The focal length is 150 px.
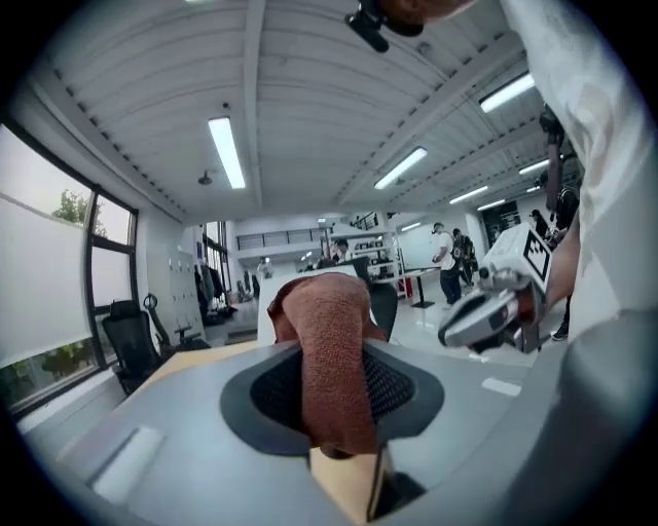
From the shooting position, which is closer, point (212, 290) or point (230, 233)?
point (212, 290)

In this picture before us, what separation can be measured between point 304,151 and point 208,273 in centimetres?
324.4

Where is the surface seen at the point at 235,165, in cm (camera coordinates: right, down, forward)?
(-108.1, -115.7, 150.4)

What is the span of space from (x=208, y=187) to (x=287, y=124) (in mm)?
1814

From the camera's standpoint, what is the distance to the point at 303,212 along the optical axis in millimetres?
3669

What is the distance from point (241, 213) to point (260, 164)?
55.47 inches

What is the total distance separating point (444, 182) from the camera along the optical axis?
318.0 centimetres

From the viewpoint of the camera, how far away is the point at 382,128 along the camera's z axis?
5.543 ft

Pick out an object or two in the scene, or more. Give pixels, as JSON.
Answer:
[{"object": "cloth", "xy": [331, 361]}]

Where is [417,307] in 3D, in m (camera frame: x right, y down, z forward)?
(1.912, 0.942, 2.931)

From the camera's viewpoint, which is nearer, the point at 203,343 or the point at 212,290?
the point at 203,343

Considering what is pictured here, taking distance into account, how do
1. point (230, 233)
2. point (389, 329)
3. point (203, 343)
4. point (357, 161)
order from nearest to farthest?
point (389, 329) → point (203, 343) → point (357, 161) → point (230, 233)

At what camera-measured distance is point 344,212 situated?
3.936 meters

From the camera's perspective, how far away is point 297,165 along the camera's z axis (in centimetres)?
230.8

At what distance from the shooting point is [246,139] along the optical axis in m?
1.493

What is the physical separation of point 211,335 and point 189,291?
1.065m

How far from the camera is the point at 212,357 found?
2.081 ft

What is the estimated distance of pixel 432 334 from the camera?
179.2 centimetres
